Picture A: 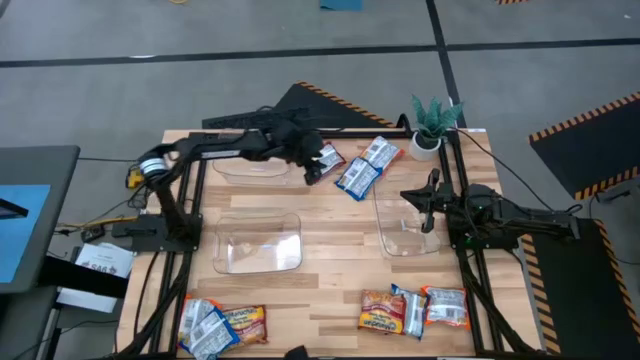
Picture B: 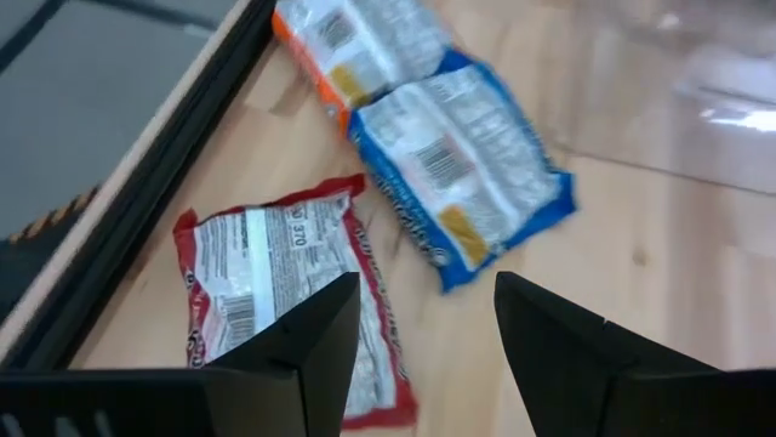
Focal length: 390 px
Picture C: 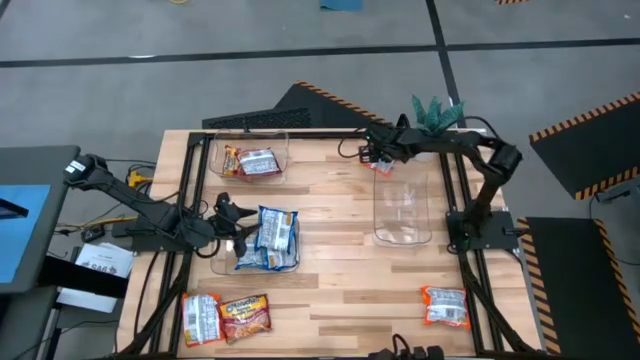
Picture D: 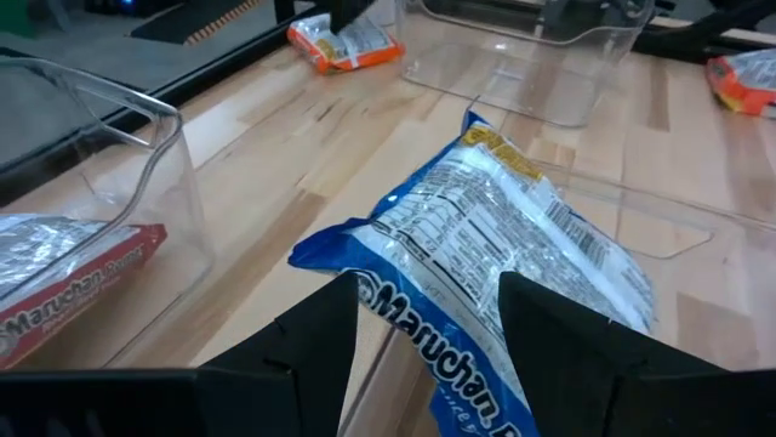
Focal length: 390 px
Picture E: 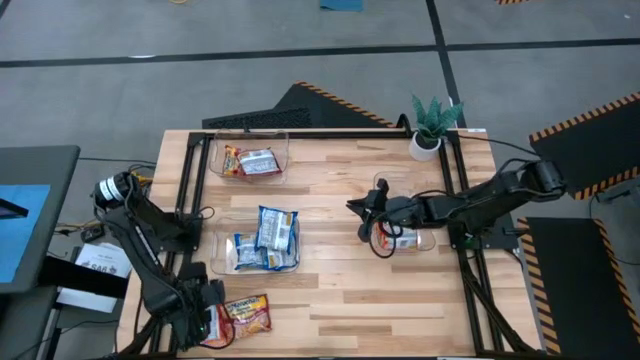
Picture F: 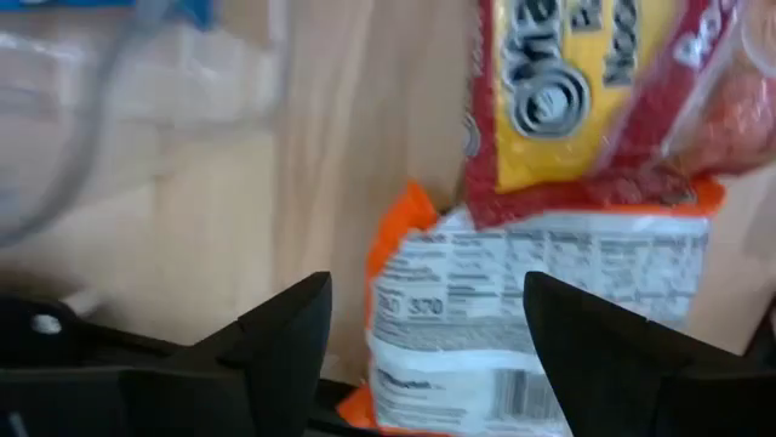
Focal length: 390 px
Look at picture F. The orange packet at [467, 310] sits thirty-three millimetres from the gripper's fingertips.
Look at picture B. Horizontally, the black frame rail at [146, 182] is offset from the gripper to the left.
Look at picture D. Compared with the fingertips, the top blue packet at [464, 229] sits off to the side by fifteen millimetres to the right.
